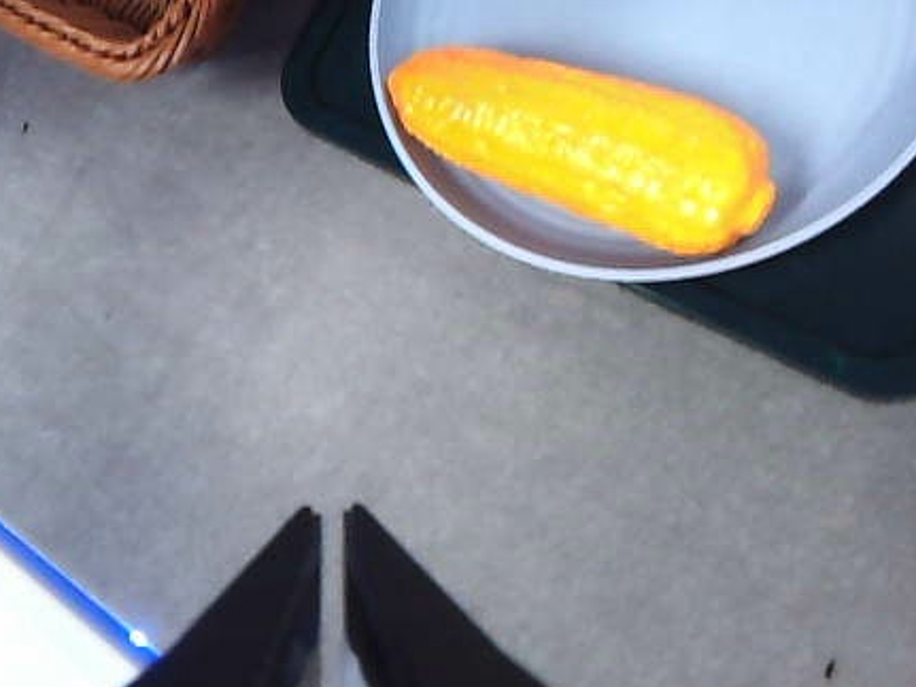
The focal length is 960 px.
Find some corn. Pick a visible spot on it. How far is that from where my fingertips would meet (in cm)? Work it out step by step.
Where the fingertips would meet: at (334, 533), depth ≈ 12.3 cm
Corn: at (585, 145), depth ≈ 30.7 cm
Ahead = object depth − fingertip depth = 30.7 − 12.3 = 18.4 cm
Right of the fingertips ≈ 8.2 cm
Down from the fingertips ≈ -8.0 cm
Distance = √(ahead² + right² + down²) = √(18.4² + 8.2² + (-8.0)²) = 21.7 cm
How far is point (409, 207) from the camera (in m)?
0.376
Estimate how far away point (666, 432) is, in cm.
32.3
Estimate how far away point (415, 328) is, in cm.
36.4
